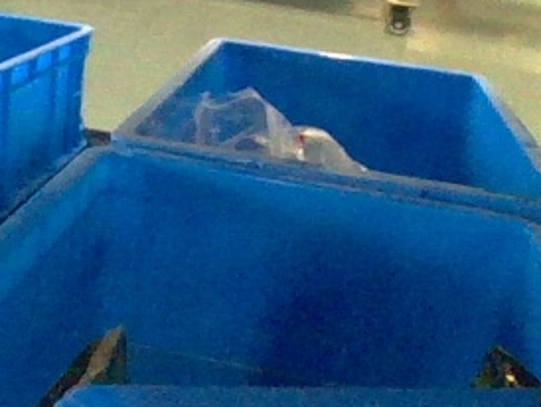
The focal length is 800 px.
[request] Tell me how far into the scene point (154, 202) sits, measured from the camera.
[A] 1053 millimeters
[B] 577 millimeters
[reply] B
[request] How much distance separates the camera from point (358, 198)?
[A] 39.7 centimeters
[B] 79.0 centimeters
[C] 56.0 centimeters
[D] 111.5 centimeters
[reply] C
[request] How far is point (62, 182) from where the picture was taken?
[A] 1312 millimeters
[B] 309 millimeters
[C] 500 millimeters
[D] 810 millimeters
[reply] C
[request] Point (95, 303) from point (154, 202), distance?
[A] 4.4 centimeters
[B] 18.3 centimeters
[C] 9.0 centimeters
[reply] C
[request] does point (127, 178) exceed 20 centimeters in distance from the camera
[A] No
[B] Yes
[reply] B
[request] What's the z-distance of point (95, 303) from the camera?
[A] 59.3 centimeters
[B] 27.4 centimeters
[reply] A
